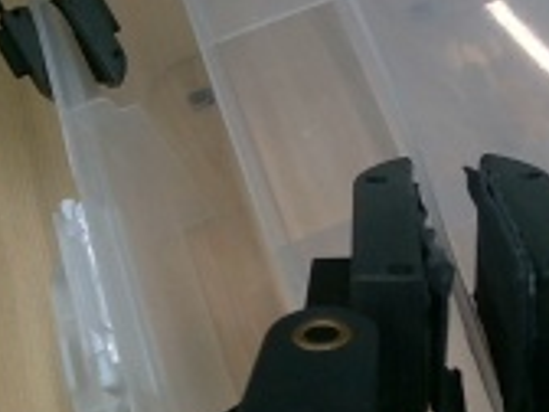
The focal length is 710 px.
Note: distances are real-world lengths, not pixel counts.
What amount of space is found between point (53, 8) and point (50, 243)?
0.115m

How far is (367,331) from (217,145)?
285 millimetres

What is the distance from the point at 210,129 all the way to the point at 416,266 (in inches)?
11.13

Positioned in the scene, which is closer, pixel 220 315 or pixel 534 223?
pixel 534 223

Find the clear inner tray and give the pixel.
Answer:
(351, 21)

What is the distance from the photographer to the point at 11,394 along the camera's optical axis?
318mm

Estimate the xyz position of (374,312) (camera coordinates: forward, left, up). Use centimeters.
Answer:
(7.7, -1.1, -1.2)

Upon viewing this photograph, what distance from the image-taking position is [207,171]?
0.343m

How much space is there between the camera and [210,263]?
0.322 meters

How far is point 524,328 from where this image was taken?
75mm

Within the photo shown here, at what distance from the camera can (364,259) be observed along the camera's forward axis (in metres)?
0.081

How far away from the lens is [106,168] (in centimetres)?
24.9

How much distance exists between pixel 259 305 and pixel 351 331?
240 millimetres

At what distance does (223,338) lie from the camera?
30.3cm

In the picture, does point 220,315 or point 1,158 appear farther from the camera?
point 1,158

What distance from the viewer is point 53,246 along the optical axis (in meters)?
0.344

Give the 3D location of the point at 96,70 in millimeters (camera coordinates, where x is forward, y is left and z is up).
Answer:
(277, 65, 51)

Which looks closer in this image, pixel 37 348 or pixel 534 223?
pixel 534 223
